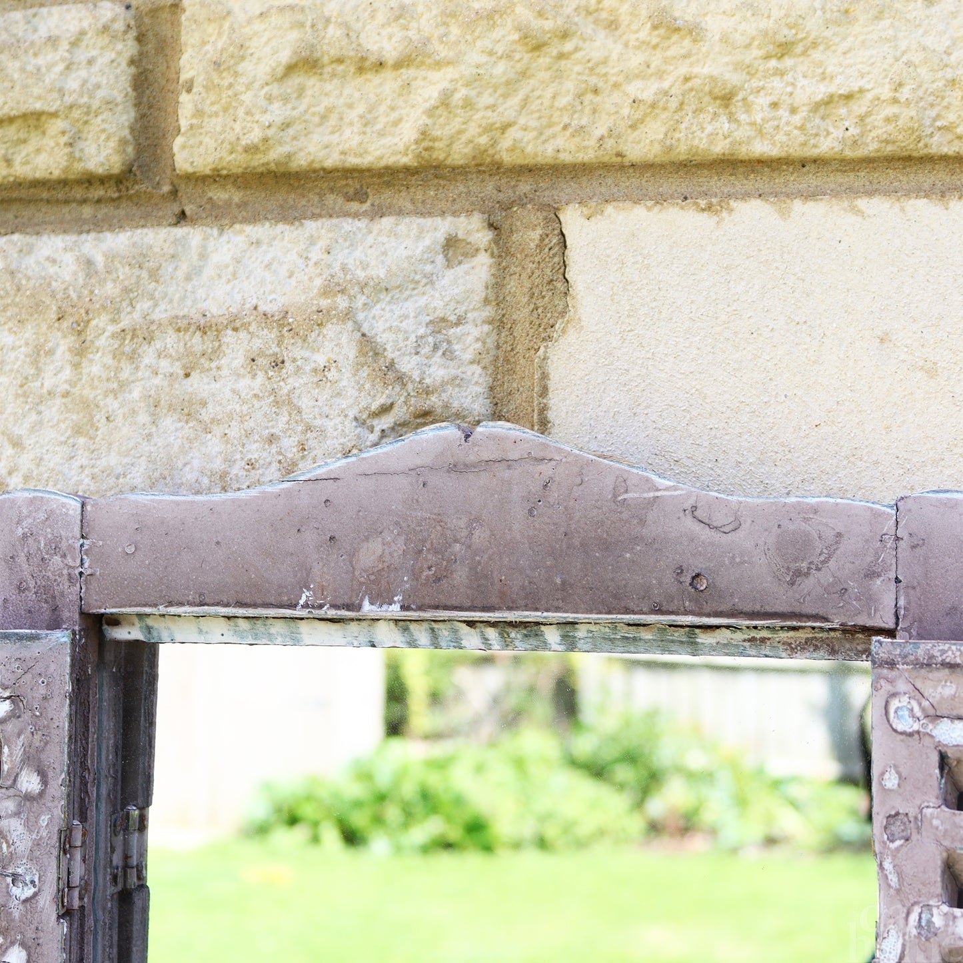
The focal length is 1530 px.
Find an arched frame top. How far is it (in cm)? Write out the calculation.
Position in the image: (492, 556)
Edge pixels: (88, 551), (891, 562)
Apparent size = √((891 - 88)² + (562 - 551)²) = 803 px
True size ≈ 25.7 cm
Depth = focal length · true size / apparent size = 1530 · 25.7 / 803 = 49.0 cm
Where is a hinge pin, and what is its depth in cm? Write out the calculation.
Position in the image: (73, 868)
Edge pixels: (70, 912), (75, 820)
Apparent size = √((75 - 70)² + (912 - 820)²) = 92 px
True size ≈ 3.0 cm
Depth = focal length · true size / apparent size = 1530 · 3.0 / 92 = 49.9 cm
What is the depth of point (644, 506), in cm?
48.0
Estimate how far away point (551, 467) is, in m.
0.484
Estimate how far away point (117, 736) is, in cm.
51.5
